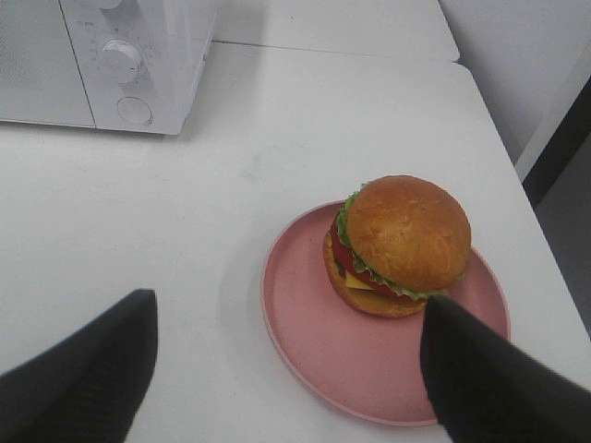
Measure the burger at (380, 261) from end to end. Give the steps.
Real span: about 11.4 cm
Edge pixels: (343, 299), (448, 193)
Span in the image = sqrt((448 - 343)^2 + (299 - 193)^2) = 149 px
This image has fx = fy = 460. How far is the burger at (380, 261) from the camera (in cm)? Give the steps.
Depth = focal length * real span / span in the image = 460 * 11.4 / 149 = 35.2 cm
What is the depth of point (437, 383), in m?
0.113
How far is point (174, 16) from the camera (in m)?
0.450
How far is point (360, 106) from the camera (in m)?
0.587
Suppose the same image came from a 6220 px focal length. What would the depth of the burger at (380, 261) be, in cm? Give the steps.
Depth = focal length * real span / span in the image = 6220 * 11.4 / 149 = 475.9 cm
